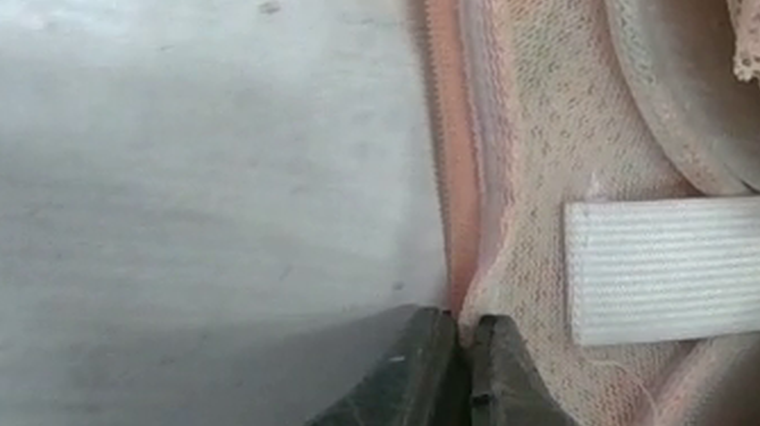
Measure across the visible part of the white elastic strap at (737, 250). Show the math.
Real size ~ 2.1 cm
Opposite edges: (735, 197), (741, 331)
Size in the image = sqrt((741 - 735)**2 + (331 - 197)**2) = 134 px
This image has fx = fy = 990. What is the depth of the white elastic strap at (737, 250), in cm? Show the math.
Distance from the camera = focal length * real size / size in the image = 990 * 2.1 / 134 = 15.5 cm
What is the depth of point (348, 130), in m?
0.141
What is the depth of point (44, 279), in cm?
12.3
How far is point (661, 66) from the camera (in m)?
0.141
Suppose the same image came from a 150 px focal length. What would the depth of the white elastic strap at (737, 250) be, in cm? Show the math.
Distance from the camera = focal length * real size / size in the image = 150 * 2.1 / 134 = 2.4 cm
